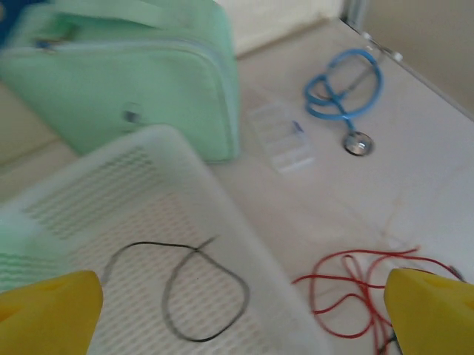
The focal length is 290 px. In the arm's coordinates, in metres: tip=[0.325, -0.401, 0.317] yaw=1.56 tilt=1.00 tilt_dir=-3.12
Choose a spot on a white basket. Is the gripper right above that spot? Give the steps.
White basket: at (144, 188)
Going straight down, the gripper lands at: (256, 334)
Offset right in the image: about -0.159 m
Offset up in the image: about 0.191 m
Image right, in the arm's axes = (cos(yaw), sin(yaw)) = (cos(1.56), sin(1.56)) = (0.011, 1.000)
Image up, in the arm's axes = (-sin(yaw), cos(yaw)) = (-1.000, 0.011)
Move = offset right * image right + offset up * image up = -0.159 * (0.011, 1.000) + 0.191 * (-1.000, 0.011) = (-0.193, -0.157) m
Goal = tip + move = (0.325, -0.401) + (-0.193, -0.157) = (0.132, -0.558) m
Distance to move = sqrt((-0.193)^2 + (-0.157)^2) = 0.249 m
Lined up (within 0.02 m)? 0.249 >= 0.02, so no
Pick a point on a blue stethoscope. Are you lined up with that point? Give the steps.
Blue stethoscope: at (358, 143)
Going straight down, the gripper lands at: (256, 334)
Offset right in the image: about 0.170 m
Offset up in the image: about 0.266 m
Image right, in the arm's axes = (cos(yaw), sin(yaw)) = (cos(1.56), sin(1.56)) = (0.011, 1.000)
Image up, in the arm's axes = (-sin(yaw), cos(yaw)) = (-1.000, 0.011)
Move = offset right * image right + offset up * image up = 0.170 * (0.011, 1.000) + 0.266 * (-1.000, 0.011) = (-0.264, 0.173) m
Goal = tip + move = (0.325, -0.401) + (-0.264, 0.173) = (0.061, -0.228) m
Distance to move = sqrt((-0.264)^2 + 0.173^2) = 0.316 m
Lined up (within 0.02 m)? 0.316 >= 0.02, so no
